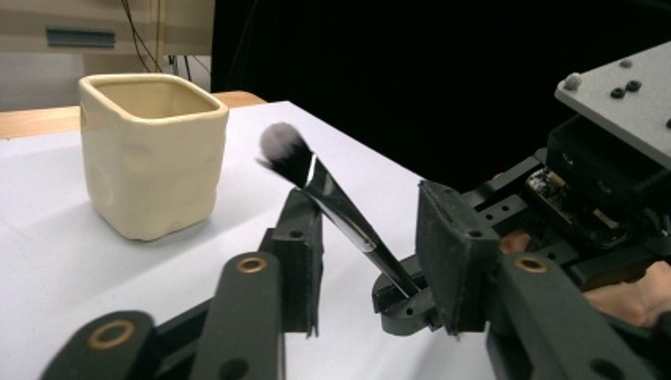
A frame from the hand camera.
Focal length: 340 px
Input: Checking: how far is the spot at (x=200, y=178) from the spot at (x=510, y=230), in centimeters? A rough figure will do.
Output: Best guess: 22 cm.
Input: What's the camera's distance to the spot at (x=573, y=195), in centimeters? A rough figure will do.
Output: Roughly 16 cm from the viewpoint.
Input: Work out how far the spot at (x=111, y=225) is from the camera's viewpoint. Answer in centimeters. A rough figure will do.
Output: 27 cm from the camera.
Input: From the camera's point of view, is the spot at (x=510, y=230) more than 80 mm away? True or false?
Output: true
